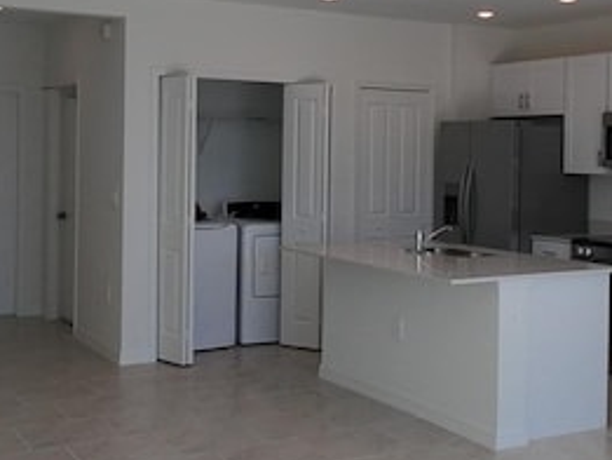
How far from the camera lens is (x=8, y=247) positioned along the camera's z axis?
863 centimetres

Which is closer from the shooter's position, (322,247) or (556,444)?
(556,444)

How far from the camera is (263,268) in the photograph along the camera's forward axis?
7376 mm

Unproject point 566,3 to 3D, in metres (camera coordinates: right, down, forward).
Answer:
(1.69, -1.47, 6.47)

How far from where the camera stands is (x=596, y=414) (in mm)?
5125

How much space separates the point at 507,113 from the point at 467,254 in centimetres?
233

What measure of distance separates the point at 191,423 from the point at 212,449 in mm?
490

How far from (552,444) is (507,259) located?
3.26 feet

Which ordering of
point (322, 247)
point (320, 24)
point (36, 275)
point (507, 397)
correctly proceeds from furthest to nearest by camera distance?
point (36, 275) → point (320, 24) → point (322, 247) → point (507, 397)

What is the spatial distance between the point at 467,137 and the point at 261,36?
1624 millimetres

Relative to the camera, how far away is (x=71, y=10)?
6.36m

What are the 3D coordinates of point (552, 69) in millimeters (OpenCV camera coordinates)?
(1738, -1133, 7059)

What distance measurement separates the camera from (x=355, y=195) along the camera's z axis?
24.2 feet

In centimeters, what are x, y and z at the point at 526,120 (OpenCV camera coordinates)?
(161, -80, 734)

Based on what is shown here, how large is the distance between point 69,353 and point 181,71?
2.08 metres

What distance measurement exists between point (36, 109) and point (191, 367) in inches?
119

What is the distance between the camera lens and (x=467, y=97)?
7798mm

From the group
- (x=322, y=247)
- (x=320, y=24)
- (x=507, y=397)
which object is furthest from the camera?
(x=320, y=24)

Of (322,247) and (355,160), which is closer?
(322,247)

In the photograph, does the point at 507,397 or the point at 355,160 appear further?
the point at 355,160

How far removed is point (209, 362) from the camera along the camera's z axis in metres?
6.83

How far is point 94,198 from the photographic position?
7290 mm

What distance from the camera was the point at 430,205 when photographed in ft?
25.1
